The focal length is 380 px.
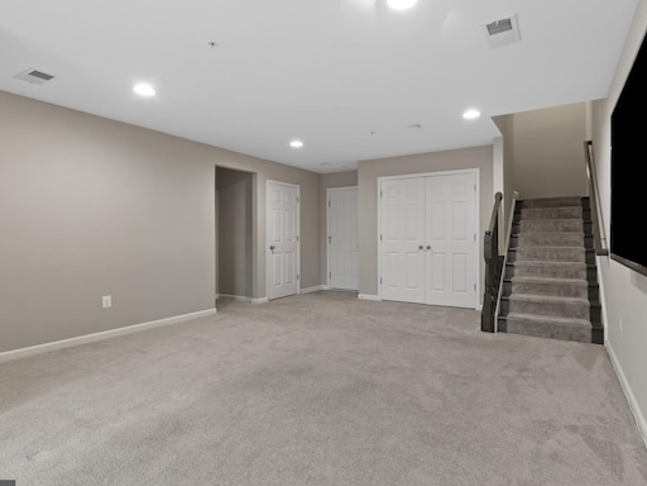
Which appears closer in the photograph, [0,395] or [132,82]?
[0,395]

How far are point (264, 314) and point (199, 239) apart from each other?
4.49 feet

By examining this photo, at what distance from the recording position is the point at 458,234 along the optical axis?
222 inches

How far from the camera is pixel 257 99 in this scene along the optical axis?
359 centimetres

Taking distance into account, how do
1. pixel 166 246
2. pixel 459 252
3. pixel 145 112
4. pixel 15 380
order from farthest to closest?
pixel 459 252, pixel 166 246, pixel 145 112, pixel 15 380

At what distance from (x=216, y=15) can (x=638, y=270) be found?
2.58m

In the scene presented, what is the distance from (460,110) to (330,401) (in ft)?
10.3

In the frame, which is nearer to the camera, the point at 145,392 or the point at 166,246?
the point at 145,392

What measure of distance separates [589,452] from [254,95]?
3.51m

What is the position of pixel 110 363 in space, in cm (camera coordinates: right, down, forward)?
(-183, 103, 331)

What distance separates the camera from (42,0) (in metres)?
2.14

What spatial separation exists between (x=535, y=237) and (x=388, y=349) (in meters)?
2.92

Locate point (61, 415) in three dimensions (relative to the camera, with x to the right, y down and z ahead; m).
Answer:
(-1.60, 1.05, 2.38)

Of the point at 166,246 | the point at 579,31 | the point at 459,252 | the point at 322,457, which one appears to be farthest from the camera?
the point at 459,252

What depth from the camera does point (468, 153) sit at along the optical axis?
5.56 m

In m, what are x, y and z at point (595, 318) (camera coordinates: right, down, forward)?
(2.79, 0.77, 3.82)

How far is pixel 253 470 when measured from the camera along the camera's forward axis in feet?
5.90

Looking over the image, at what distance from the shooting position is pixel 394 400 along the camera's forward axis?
251 cm

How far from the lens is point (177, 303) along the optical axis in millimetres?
4928

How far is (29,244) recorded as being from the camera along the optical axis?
3545 mm

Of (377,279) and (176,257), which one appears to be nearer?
(176,257)

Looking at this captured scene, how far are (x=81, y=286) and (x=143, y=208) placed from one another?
42.6 inches

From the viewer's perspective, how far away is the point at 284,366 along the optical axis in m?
3.20
